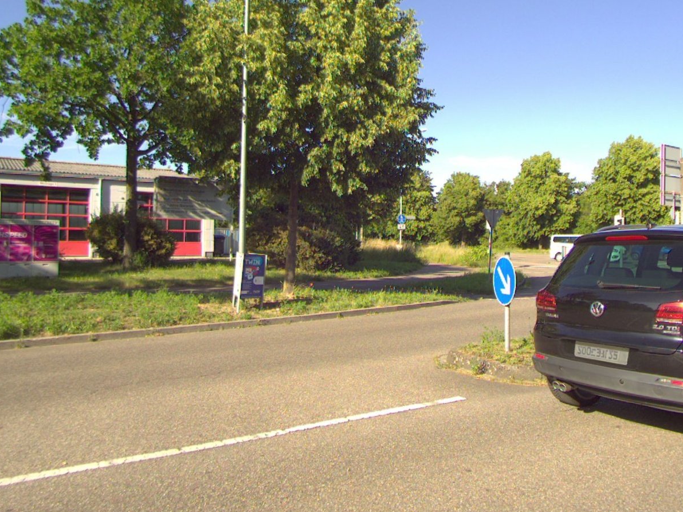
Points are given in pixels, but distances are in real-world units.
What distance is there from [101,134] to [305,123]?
8.90 m

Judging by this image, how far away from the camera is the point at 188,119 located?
1218cm

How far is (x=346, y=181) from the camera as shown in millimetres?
12938

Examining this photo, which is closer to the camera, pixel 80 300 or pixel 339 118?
pixel 80 300

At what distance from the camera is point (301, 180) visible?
42.6ft

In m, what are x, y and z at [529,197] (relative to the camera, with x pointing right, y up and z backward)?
(22.52, 6.72, -67.23)

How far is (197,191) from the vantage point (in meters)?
22.8

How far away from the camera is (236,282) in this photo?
37.9ft

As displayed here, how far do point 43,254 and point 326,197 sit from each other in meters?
8.62

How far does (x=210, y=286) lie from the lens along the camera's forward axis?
15.0m

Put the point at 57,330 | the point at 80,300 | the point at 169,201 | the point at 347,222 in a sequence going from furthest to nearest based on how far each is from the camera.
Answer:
the point at 347,222 → the point at 169,201 → the point at 80,300 → the point at 57,330

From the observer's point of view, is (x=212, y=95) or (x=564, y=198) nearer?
(x=212, y=95)

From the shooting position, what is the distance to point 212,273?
18459mm

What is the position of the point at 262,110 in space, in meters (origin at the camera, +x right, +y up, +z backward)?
(-1.76, 3.11, -12.46)

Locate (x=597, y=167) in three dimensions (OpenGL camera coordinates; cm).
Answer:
(2870, 954, -6258)

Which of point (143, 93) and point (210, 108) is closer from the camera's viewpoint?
point (210, 108)

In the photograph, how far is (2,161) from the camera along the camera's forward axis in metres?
28.5

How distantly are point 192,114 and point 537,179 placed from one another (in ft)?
211

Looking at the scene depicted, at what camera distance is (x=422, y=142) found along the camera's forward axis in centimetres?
1410

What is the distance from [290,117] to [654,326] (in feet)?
30.8

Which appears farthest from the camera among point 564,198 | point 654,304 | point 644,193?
point 564,198

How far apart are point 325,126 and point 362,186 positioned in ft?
7.69

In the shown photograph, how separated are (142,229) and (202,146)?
8.39 meters
